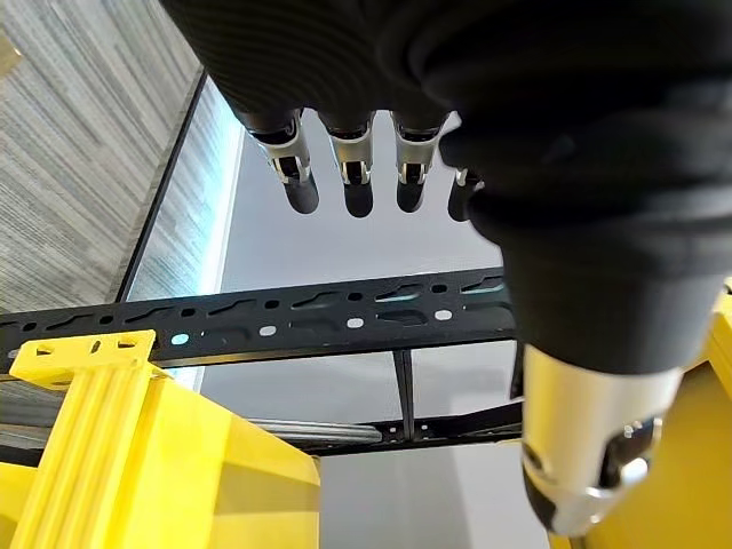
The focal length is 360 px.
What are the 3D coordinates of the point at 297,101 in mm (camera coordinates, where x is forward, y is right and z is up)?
(82, -17, 44)

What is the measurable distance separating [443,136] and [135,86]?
129.9cm

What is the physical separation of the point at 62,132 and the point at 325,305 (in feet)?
3.059

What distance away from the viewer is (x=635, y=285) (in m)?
0.050

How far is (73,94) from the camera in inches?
32.58

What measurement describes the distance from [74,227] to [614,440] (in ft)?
3.420

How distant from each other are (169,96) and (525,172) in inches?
56.48

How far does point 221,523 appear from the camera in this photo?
274 millimetres

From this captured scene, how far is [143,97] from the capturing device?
3.413 feet

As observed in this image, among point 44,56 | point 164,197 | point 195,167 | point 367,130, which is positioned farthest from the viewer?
point 195,167

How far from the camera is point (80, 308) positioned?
250mm

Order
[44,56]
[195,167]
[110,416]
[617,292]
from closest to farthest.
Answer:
[617,292] → [110,416] → [44,56] → [195,167]

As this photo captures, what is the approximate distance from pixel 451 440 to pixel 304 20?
65.6 cm

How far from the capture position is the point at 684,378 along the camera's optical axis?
12.80 inches

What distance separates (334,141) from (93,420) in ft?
0.672

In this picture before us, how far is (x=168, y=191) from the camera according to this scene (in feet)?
3.512

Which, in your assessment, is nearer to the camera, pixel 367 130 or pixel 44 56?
pixel 367 130

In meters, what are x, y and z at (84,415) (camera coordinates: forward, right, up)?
(0.206, -0.167, -0.070)

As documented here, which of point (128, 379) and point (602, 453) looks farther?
point (128, 379)

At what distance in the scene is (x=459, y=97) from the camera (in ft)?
0.183

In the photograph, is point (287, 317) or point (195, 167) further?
point (195, 167)

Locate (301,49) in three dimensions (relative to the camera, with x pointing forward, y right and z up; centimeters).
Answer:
(6.7, -1.4, 4.6)

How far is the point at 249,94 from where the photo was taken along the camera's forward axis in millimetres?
81
